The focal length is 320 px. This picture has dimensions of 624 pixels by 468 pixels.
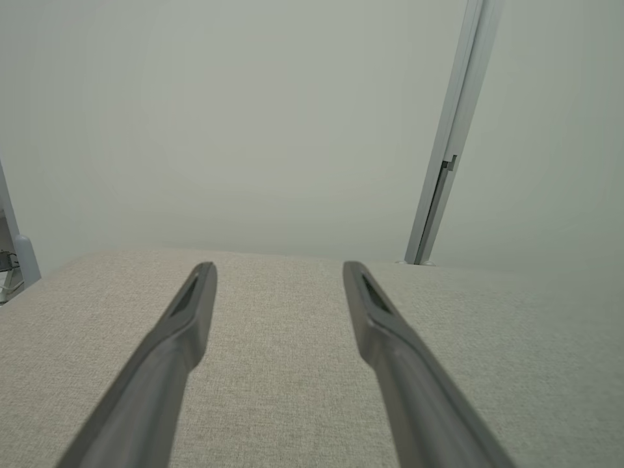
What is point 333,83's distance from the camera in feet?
2.17

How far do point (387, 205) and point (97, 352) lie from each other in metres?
0.64

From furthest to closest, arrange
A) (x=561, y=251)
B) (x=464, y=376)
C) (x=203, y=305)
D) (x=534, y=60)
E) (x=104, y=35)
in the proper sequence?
(x=561, y=251)
(x=534, y=60)
(x=104, y=35)
(x=464, y=376)
(x=203, y=305)

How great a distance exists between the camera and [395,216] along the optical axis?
30.53 inches

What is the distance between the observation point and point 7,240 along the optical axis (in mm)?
1317

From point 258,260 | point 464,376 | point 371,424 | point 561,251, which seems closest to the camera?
point 371,424

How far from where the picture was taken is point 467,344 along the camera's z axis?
32.0 cm

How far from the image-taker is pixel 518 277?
1.664 feet

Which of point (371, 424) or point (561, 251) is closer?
point (371, 424)

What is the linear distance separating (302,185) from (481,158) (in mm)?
405

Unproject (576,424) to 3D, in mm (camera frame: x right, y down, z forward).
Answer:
(207, 149, 248)

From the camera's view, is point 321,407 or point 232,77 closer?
point 321,407

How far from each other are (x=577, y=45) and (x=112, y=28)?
0.92 m

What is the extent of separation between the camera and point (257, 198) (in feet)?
2.41

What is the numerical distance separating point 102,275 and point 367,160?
0.56 m

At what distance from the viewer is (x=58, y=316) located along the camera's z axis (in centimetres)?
30.4

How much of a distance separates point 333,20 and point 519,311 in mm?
588

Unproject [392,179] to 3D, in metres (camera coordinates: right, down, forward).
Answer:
(0.182, -0.122, 0.744)

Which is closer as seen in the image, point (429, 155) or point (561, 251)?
point (429, 155)

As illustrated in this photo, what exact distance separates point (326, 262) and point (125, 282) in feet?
0.92

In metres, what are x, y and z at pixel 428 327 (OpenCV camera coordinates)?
(0.122, 0.098, 0.339)

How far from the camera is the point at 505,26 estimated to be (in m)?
0.65

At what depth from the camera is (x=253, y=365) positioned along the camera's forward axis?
264mm
